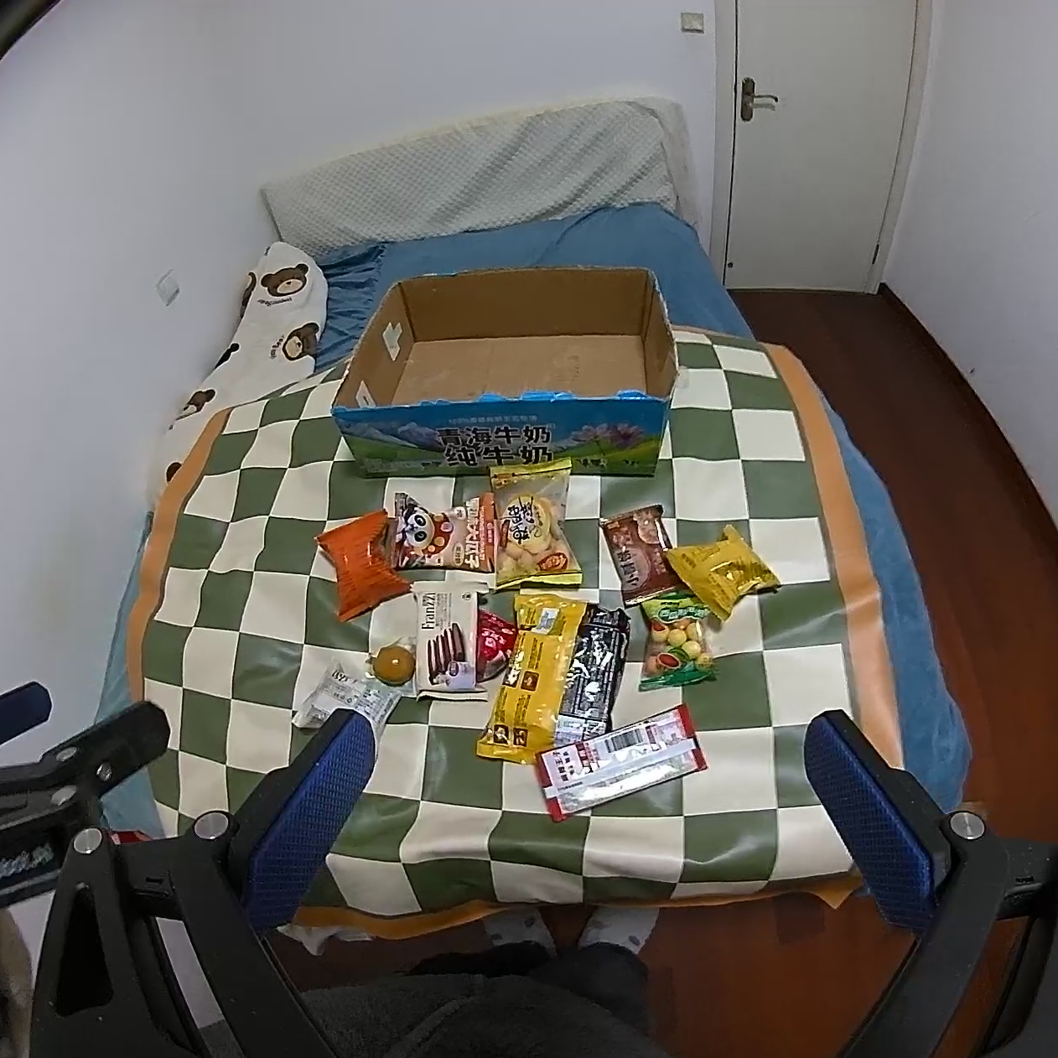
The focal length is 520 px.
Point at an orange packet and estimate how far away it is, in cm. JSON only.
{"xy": [360, 564], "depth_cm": 46.7}
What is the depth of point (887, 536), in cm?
49.0
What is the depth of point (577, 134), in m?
1.29
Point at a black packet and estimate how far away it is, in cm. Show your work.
Pixel: (593, 671)
Edges: (567, 673), (620, 684)
Size in pixels = √((620 - 567)² + (684 - 673)²) = 54 px
Real size ≈ 4.6 cm
Depth = focal length × real size / size in pixels = 520 × 4.6 / 54 = 44.3 cm
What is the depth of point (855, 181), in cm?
147.0
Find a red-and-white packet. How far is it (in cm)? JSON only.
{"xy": [623, 759], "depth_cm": 39.6}
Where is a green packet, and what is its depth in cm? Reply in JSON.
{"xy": [677, 642], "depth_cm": 45.3}
